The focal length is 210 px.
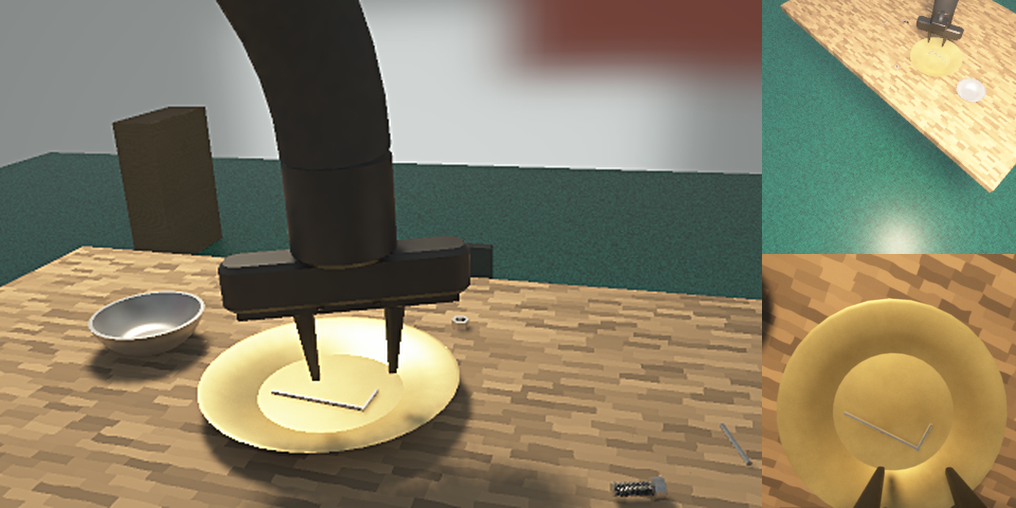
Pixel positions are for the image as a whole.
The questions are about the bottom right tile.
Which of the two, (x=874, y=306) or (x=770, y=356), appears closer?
(x=874, y=306)

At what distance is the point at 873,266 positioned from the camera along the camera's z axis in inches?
6.44

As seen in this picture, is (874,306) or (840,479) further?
(840,479)

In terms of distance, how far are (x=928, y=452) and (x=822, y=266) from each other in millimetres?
175

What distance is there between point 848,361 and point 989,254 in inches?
5.54

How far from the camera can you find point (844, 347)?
0.162 m

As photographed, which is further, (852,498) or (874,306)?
(852,498)

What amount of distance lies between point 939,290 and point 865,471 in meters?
0.164

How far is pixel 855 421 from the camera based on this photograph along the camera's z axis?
0.176 metres

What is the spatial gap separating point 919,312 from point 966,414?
90 mm

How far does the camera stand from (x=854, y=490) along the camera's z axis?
0.573ft

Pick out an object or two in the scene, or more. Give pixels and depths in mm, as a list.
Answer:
- plate [896, 393]: 171 mm
- hex key [890, 434]: 173 mm

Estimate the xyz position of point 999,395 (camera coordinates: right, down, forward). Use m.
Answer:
(0.086, 0.011, 0.154)

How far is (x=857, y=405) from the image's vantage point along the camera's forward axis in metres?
0.174

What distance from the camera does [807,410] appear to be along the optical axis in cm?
16.9

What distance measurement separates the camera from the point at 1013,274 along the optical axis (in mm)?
158

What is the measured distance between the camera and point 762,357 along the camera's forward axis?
17.7 centimetres

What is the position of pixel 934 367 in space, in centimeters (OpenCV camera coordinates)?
(3.8, -1.1, 16.6)
